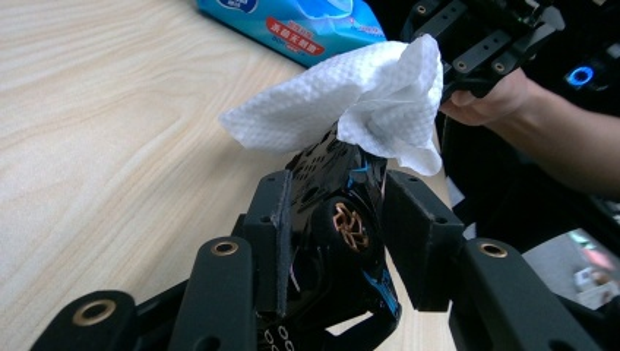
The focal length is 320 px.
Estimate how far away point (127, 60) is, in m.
0.201
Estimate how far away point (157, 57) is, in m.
0.217
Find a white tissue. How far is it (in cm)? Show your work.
Pixel: (370, 89)
Opposite edges: (248, 101), (438, 105)
Size in pixels = √((438 - 248)² + (105 - 101)²) = 190 px
Real size ≈ 8.2 cm
Distance = focal length × real size / size in pixels = 320 × 8.2 / 190 = 13.8 cm
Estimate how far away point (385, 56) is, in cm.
13.6
